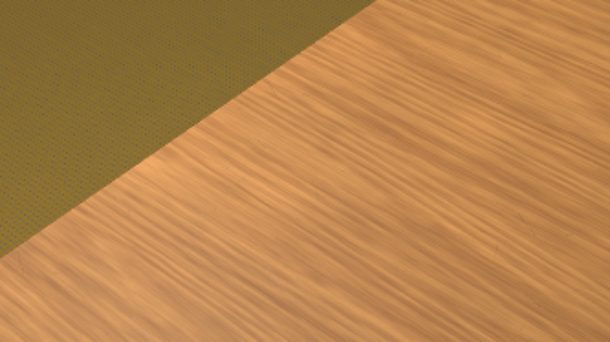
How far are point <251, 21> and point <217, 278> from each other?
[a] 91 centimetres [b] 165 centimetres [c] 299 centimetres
[b]
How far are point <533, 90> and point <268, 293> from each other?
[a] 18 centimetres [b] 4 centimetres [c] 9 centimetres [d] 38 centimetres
[a]
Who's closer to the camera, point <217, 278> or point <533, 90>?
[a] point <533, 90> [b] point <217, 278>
[b]
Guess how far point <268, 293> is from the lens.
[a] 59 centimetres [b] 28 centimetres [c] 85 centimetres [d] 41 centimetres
[d]
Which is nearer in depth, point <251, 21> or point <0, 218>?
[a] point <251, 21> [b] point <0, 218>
[b]
